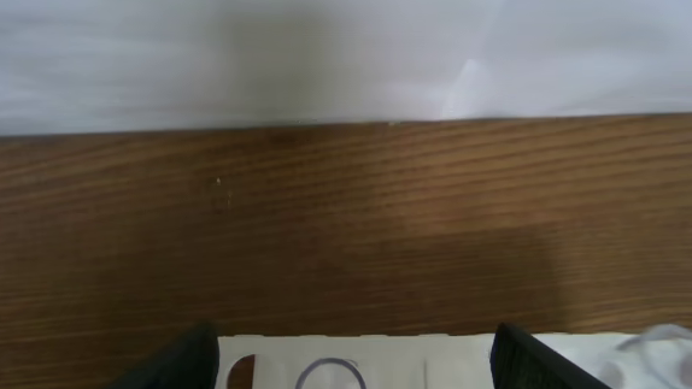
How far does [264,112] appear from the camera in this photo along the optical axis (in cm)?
25.2

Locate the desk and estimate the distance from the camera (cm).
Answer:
(157, 228), 23.5 cm

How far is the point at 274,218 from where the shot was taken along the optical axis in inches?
9.44

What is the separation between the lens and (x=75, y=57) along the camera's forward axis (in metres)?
0.200

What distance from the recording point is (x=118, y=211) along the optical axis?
0.238 m

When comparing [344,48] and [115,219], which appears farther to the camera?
[115,219]

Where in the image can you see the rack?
[361, 377]

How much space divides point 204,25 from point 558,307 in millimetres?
245

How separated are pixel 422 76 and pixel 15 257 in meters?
0.257

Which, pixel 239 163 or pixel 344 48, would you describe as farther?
pixel 239 163

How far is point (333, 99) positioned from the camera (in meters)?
0.244

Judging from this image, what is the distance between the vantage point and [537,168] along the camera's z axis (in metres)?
0.260

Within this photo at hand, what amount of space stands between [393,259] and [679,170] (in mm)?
212

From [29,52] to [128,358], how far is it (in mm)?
163

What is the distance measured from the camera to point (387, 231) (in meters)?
0.239

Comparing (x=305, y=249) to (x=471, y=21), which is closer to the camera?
(x=471, y=21)

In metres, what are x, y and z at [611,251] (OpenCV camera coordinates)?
(0.167, 0.036, 0.240)

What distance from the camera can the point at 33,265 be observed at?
223 mm

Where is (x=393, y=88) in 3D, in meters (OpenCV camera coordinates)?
(0.029, -0.064, 0.238)
